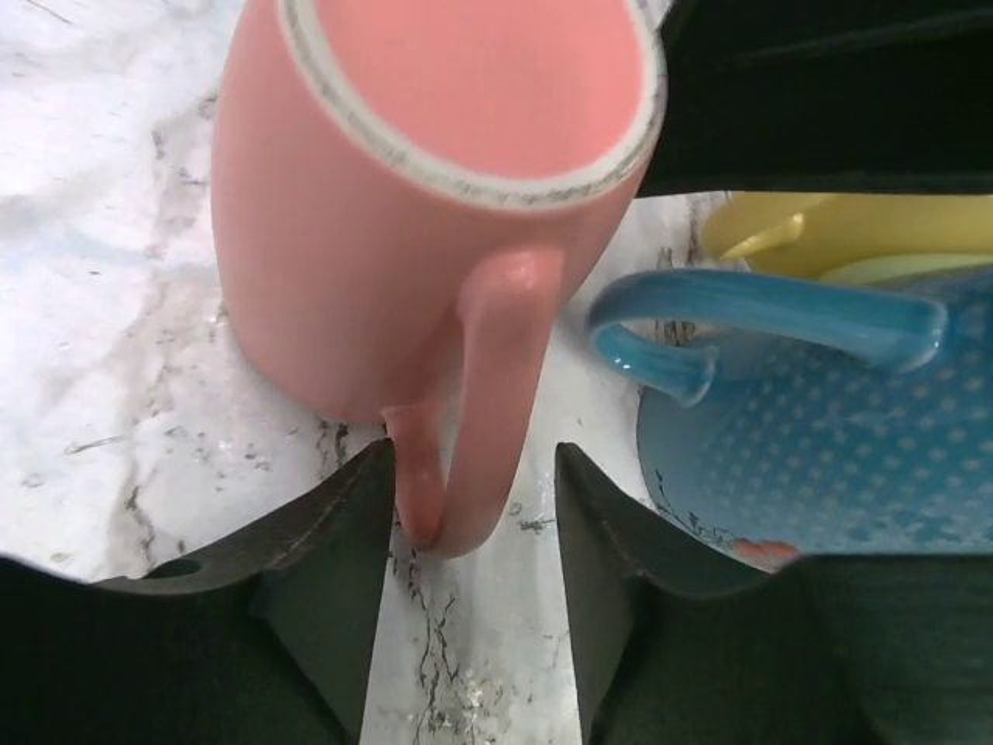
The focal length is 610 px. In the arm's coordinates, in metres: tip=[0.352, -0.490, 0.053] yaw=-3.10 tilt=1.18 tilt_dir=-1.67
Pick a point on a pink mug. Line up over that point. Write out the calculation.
Pink mug: pixel (429, 163)
Spot straight below the gripper: (474, 457)
Error right in the image ≈ -0.028 m
Error up in the image ≈ 0.023 m
Image right, in the arm's axes = (cos(yaw), sin(yaw)) = (cos(-3.10), sin(-3.10)) = (-0.999, -0.042)
Image up, in the arm's axes = (-sin(yaw), cos(yaw)) = (0.042, -0.999)
Move = error right * image right + error up * image up = -0.028 * (-0.999, -0.042) + 0.023 * (0.042, -0.999) = (0.029, -0.022) m
Target = tip + move = (0.352, -0.490) + (0.029, -0.022) = (0.381, -0.512) m
Distance to move = sqrt(0.029^2 + (-0.022)^2) = 0.036 m
Lined up to begin with (within 0.02 m)? 0.036 >= 0.02, so no
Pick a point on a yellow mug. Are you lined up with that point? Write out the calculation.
Yellow mug: pixel (804, 236)
Spot straight below the gripper: (474, 457)
Error right in the image ≈ 0.117 m
Error up in the image ≈ 0.081 m
Image right, in the arm's axes = (cos(yaw), sin(yaw)) = (cos(-3.10), sin(-3.10)) = (-0.999, -0.042)
Image up, in the arm's axes = (-sin(yaw), cos(yaw)) = (0.042, -0.999)
Move = error right * image right + error up * image up = 0.117 * (-0.999, -0.042) + 0.081 * (0.042, -0.999) = (-0.113, -0.086) m
Target = tip + move = (0.352, -0.490) + (-0.113, -0.086) = (0.239, -0.576) m
Distance to move = sqrt((-0.113)^2 + (-0.086)^2) = 0.142 m
Lined up (within 0.02 m)? 0.142 >= 0.02, so no
